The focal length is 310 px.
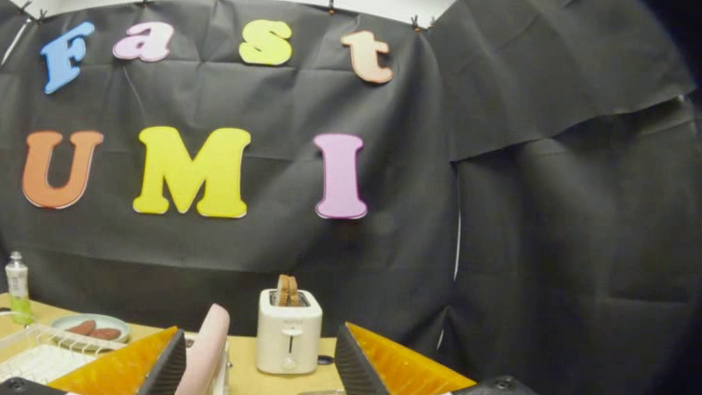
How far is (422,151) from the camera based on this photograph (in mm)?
1065

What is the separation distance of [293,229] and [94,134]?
716 millimetres

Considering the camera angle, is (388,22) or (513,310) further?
(388,22)

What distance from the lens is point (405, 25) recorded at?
117.3 centimetres

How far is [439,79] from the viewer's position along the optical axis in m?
1.134

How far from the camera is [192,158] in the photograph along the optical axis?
81.3 centimetres

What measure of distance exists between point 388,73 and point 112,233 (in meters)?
1.136

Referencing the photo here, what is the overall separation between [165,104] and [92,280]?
0.669 meters

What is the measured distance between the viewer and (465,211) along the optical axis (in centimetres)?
101.4

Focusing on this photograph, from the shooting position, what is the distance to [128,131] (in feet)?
2.414

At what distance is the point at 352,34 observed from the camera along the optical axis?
43.20 inches

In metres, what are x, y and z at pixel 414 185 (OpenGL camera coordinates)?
(0.220, 0.049, -1.038)

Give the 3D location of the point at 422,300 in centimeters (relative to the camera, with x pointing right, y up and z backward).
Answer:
(26.2, -38.7, -98.3)

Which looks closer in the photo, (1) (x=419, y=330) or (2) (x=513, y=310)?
(2) (x=513, y=310)

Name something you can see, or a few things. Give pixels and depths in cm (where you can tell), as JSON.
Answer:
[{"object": "larger white wire tray", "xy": [25, 352]}, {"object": "pale dish", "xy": [66, 325], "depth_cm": 44.2}, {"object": "small clear bottle", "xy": [18, 289]}, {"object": "white toaster", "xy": [288, 332], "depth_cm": 50.7}, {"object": "pink plate", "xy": [201, 371]}]

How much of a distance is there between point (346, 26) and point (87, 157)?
1.128m

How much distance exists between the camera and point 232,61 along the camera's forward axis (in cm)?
89.7
